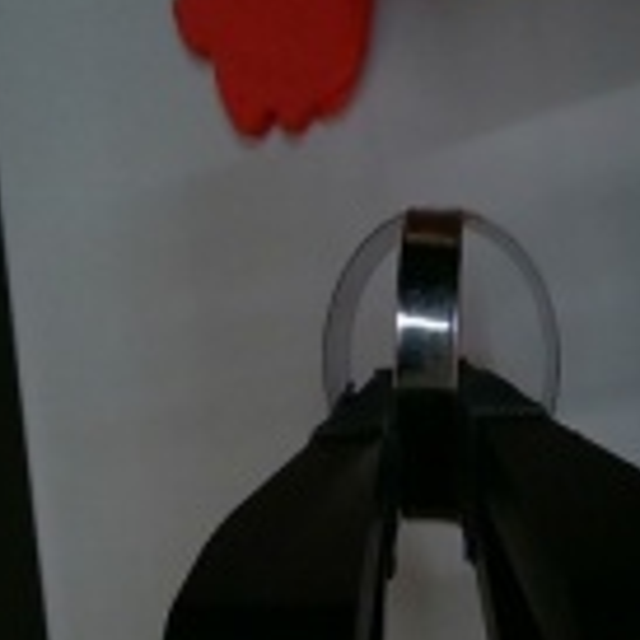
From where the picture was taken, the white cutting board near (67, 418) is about 26.0cm away.
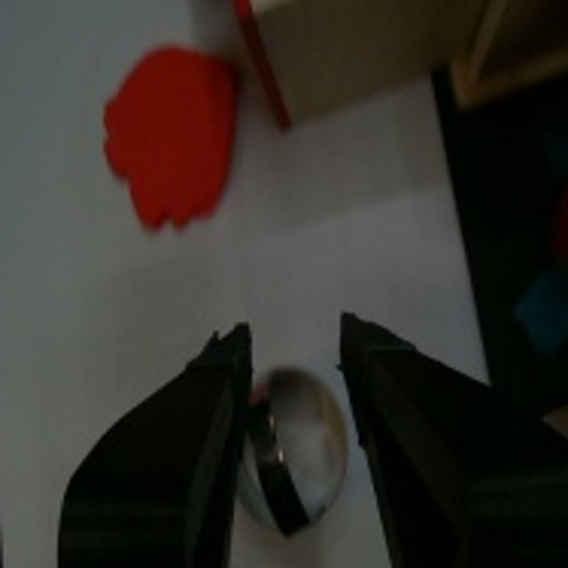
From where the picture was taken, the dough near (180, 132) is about 26.0cm away.
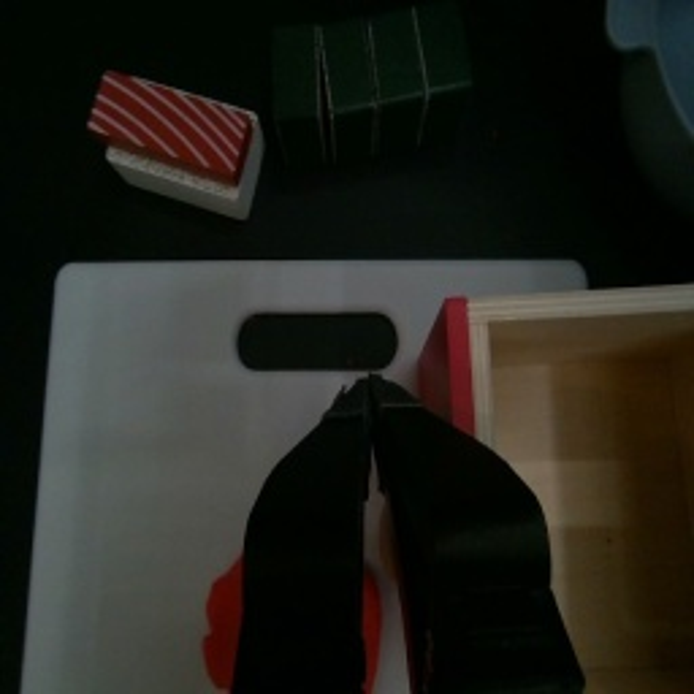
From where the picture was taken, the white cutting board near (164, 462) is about 19.3cm away.
